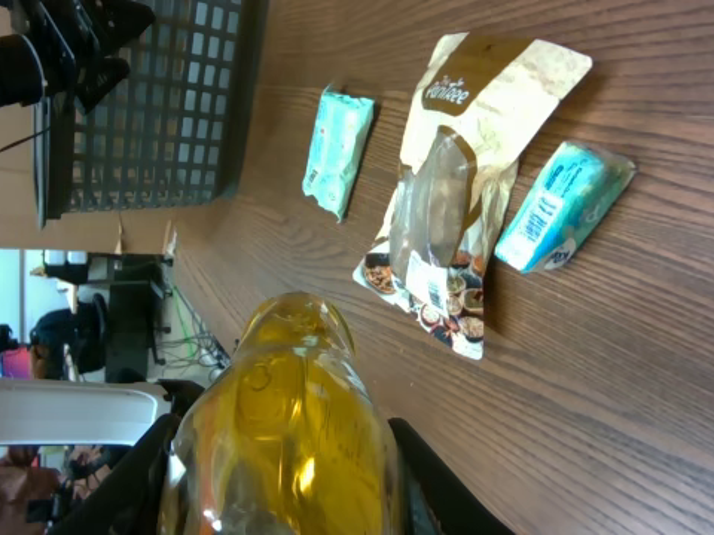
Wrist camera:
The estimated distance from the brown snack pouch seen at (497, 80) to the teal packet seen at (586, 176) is 3.5 inches.
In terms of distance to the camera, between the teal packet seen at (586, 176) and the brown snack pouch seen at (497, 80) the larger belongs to the brown snack pouch.
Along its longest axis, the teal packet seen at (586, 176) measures 3.0 inches.
